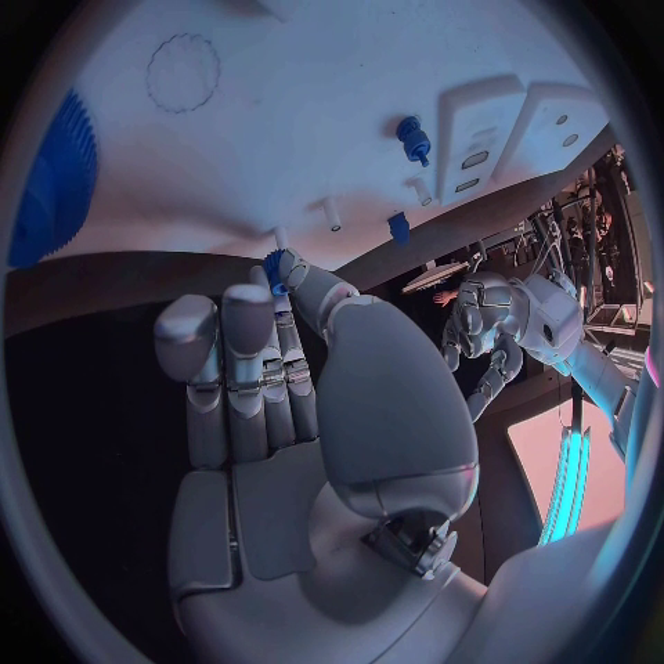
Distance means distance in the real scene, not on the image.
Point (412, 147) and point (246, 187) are 0.09 metres apart.
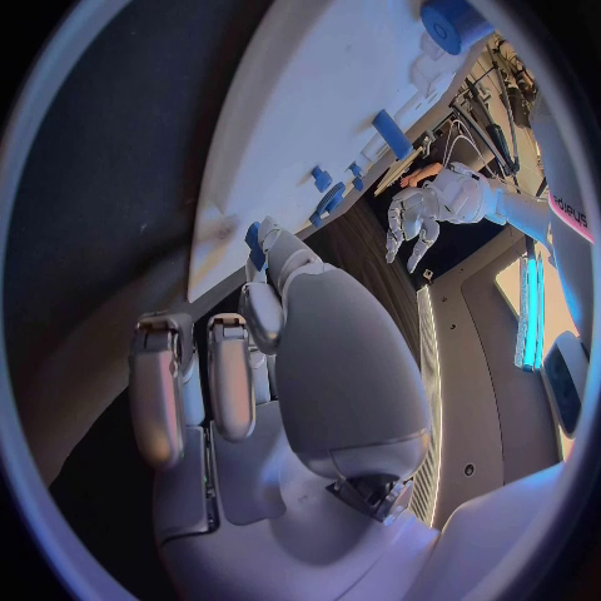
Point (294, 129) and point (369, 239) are 2.00 metres apart.
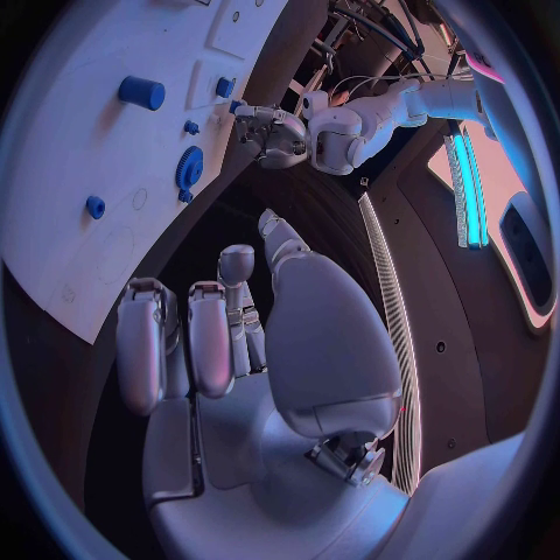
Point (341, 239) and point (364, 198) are 1.97 metres apart.
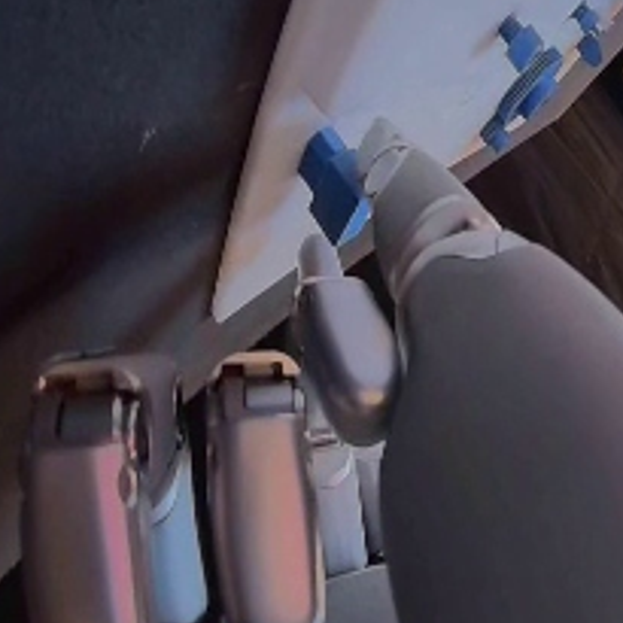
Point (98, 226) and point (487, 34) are 0.14 metres apart.
